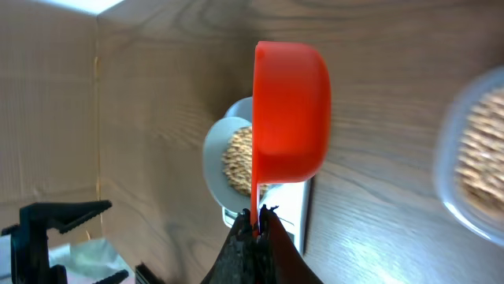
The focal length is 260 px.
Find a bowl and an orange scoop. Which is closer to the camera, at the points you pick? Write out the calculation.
Bowl: pixel (482, 223), depth ≈ 17.0 cm
Orange scoop: pixel (291, 119), depth ≈ 9.0 cm
Depths: 9.0 < 17.0
Closer: orange scoop
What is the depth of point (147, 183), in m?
0.665
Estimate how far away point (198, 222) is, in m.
0.520
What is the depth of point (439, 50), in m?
0.233
